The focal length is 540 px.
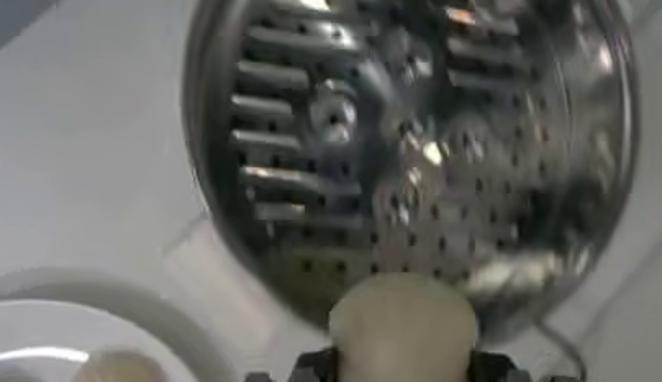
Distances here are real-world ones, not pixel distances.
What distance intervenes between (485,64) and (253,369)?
342mm

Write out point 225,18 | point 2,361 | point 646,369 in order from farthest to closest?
point 646,369, point 2,361, point 225,18

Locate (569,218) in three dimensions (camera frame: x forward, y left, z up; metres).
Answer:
(0.353, -0.161, -0.018)

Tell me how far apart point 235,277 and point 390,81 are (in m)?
0.24

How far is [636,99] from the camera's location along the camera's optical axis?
1.146 ft

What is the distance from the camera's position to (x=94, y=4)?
0.50m

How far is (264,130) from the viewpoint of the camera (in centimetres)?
37.2

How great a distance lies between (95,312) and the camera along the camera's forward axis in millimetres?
463

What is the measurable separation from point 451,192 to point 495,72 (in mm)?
98

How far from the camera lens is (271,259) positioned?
35.8 centimetres

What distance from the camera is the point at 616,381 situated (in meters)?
0.58

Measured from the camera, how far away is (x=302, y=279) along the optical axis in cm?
36.6

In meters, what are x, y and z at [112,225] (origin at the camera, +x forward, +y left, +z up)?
(0.492, 0.191, -0.031)

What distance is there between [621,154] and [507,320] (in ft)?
0.44

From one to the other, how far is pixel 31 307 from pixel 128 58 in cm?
22.5

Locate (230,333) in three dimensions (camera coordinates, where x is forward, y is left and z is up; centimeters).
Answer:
(50.8, 9.4, -13.4)

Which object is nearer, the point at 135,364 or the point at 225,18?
the point at 225,18

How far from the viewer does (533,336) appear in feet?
1.87

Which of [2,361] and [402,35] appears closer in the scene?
[402,35]

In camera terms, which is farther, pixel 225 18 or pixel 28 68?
pixel 28 68

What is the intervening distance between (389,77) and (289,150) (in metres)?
0.09

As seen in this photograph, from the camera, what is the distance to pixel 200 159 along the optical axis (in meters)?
0.33

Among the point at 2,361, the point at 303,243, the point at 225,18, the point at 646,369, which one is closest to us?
the point at 225,18
